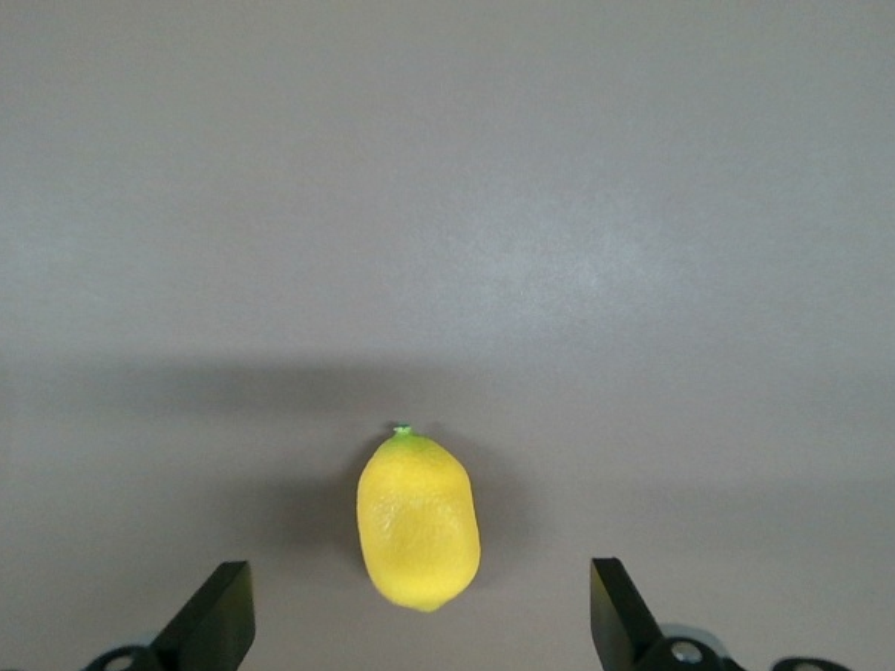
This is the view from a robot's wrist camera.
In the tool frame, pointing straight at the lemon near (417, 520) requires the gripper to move down.
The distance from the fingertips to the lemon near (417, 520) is 91 millimetres.
